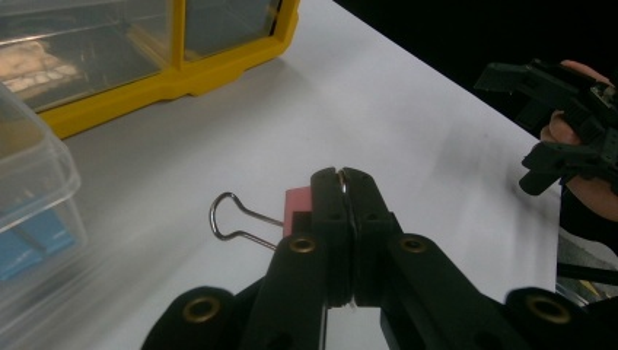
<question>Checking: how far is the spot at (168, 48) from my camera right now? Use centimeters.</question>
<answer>23.4 centimeters</answer>
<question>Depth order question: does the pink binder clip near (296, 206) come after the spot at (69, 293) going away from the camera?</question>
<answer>Nope</answer>
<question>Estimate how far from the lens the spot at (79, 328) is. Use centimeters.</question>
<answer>15.2 centimeters</answer>
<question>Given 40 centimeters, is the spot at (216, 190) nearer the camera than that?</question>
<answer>Yep</answer>
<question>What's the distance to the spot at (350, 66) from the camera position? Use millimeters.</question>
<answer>396 millimeters</answer>
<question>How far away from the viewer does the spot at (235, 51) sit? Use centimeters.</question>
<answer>29.0 centimeters</answer>
